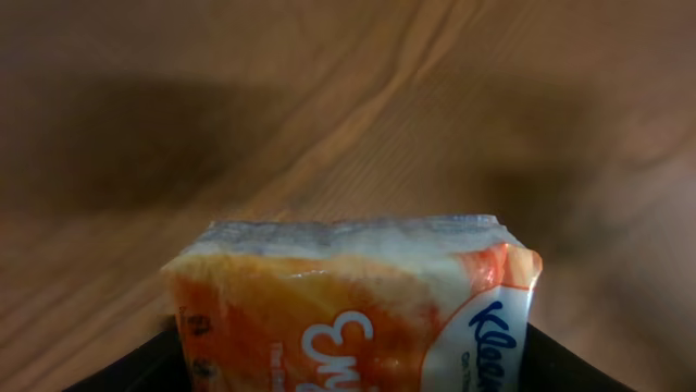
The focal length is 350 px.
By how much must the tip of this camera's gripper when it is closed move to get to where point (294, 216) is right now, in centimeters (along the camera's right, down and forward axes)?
(-3.8, -2.0, 15.1)

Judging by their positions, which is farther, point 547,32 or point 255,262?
point 547,32

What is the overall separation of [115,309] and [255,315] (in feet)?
0.661

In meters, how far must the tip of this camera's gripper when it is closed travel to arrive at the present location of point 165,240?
0.175

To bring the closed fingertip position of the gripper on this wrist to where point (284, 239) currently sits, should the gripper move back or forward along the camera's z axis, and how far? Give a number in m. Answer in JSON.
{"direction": "back", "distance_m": 0.024}

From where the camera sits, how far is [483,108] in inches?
11.63

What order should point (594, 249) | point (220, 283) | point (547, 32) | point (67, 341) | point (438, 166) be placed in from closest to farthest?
point (220, 283) < point (67, 341) < point (438, 166) < point (594, 249) < point (547, 32)

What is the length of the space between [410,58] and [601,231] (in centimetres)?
22.1

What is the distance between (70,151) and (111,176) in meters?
0.029

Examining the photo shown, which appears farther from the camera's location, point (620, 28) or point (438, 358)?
point (620, 28)

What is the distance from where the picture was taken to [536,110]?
0.307m

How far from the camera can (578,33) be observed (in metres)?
0.336

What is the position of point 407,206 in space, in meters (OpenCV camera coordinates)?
(0.043, 0.007, 0.266)

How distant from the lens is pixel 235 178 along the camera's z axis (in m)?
0.241

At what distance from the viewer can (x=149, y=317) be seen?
0.708 feet

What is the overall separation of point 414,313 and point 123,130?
240mm

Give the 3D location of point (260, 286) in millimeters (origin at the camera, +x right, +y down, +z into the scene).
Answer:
(-16, 16, 61)

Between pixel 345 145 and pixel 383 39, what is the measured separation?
0.317 feet

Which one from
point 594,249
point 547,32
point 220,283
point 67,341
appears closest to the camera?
point 220,283

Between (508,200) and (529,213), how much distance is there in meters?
0.021

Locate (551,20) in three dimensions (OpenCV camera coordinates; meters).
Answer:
(0.191, -0.167, 0.331)

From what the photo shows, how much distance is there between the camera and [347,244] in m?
0.069

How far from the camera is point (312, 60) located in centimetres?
26.8

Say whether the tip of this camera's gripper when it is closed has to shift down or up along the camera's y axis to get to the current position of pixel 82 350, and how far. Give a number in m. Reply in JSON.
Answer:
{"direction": "down", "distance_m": 0.056}

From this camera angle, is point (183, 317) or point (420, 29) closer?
point (183, 317)

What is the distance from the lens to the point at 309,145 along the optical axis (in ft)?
0.841

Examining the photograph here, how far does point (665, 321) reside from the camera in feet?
0.990
